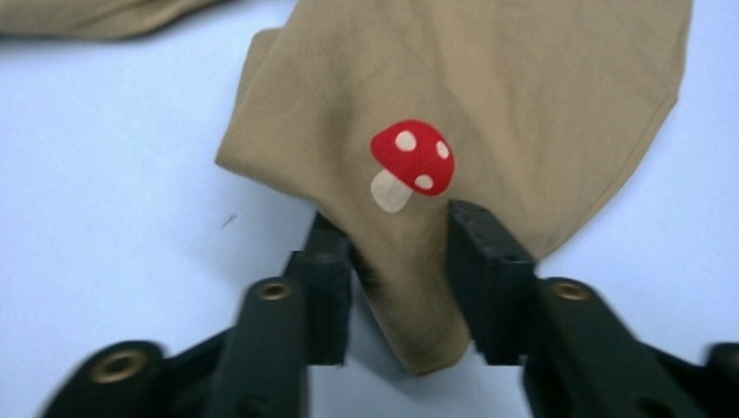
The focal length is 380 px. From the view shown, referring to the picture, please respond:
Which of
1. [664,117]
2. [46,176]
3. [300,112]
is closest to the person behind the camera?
[300,112]

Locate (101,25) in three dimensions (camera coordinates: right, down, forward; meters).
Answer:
(-0.101, -0.070, 0.142)

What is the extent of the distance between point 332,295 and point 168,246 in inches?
2.82

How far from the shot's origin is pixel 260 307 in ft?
0.212

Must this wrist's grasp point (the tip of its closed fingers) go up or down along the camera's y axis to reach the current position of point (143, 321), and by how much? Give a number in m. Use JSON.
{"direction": "down", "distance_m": 0.024}

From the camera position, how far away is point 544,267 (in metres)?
0.115

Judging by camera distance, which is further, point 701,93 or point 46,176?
point 701,93

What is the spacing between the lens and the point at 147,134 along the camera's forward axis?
13.3 cm

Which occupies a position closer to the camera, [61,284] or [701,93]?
[61,284]

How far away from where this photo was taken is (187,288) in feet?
0.375

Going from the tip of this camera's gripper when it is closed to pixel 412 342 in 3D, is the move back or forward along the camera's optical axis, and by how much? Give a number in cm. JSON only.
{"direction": "back", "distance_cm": 2.0}

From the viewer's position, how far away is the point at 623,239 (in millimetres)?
136

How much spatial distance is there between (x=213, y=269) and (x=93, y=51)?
0.102 metres

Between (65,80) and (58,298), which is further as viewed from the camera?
(65,80)

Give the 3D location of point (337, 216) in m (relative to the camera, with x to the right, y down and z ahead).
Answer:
(-0.007, 0.002, 0.091)

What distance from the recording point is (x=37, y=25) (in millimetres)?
138

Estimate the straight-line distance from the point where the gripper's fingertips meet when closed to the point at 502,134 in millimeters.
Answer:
50

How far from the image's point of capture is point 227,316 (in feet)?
0.368

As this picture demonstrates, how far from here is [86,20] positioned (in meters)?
0.140

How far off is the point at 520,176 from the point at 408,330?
0.202 ft

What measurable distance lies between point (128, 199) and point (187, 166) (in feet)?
0.070

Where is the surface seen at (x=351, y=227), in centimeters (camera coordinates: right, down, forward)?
(-0.4, 0.4, 9.1)

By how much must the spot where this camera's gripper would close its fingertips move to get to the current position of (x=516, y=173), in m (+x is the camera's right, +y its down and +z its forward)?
(0.038, -0.020, 0.007)

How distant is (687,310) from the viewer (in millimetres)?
128

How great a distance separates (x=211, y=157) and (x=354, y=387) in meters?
0.089

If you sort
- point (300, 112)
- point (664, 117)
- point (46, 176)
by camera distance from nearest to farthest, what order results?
point (300, 112)
point (46, 176)
point (664, 117)
